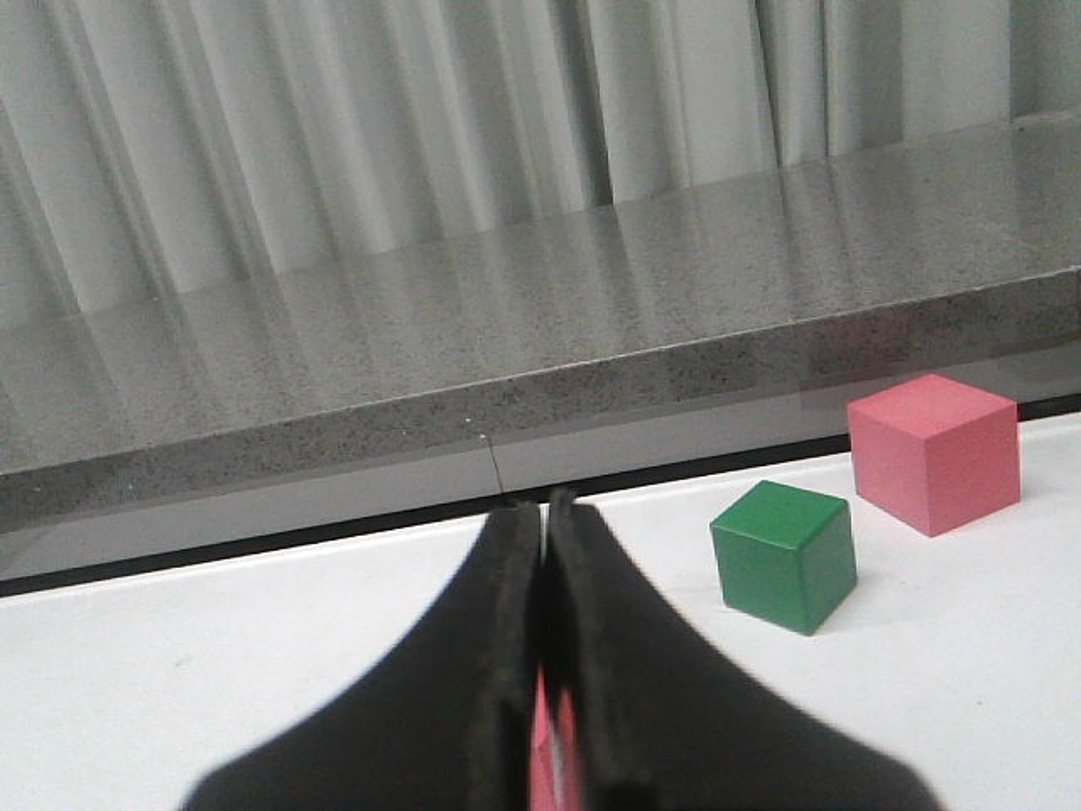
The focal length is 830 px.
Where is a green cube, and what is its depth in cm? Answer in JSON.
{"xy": [782, 541], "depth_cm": 38.9}
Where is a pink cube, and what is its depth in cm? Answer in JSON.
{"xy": [936, 460], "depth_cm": 43.4}
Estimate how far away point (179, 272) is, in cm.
119.8
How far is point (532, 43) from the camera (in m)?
1.085
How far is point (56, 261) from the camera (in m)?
1.221
